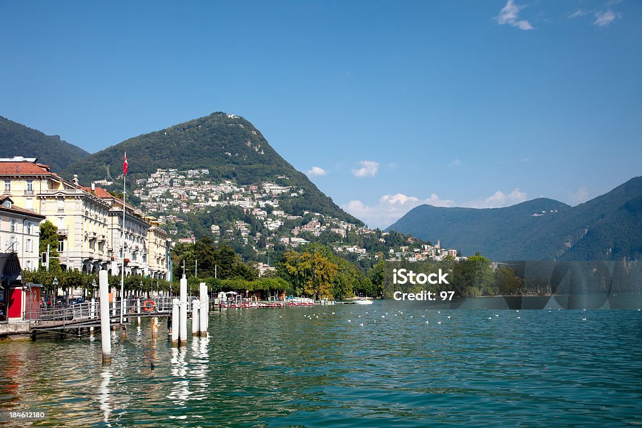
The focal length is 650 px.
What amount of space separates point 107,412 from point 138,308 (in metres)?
44.9

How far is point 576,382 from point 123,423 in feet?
63.9

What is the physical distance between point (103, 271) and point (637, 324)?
6085cm

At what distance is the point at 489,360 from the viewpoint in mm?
37344

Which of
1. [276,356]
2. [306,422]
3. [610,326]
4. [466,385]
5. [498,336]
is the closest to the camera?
[306,422]

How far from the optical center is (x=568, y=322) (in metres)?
77.9

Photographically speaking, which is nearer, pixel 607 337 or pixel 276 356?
pixel 276 356

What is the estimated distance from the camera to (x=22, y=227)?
7050cm

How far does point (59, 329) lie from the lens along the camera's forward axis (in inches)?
2025

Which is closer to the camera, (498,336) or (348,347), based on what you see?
(348,347)

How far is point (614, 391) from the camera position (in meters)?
26.7

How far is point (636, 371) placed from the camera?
3272 cm

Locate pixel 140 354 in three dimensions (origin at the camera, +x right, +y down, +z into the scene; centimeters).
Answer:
(-1143, 891, 4131)

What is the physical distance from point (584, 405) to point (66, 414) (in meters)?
18.5

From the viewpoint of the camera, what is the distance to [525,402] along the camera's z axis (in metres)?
24.4

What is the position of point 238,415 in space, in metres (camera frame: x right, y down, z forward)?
(-2.85, 6.97, 22.48)

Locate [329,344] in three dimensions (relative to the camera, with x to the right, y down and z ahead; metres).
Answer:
(0.63, 9.68, 48.38)

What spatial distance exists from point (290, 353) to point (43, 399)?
1897cm

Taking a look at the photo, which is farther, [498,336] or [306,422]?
[498,336]

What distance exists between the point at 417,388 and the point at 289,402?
599 cm

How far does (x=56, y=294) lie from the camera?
7750 centimetres

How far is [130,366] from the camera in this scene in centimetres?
3531

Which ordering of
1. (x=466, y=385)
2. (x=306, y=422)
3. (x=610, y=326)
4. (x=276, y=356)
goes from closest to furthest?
1. (x=306, y=422)
2. (x=466, y=385)
3. (x=276, y=356)
4. (x=610, y=326)
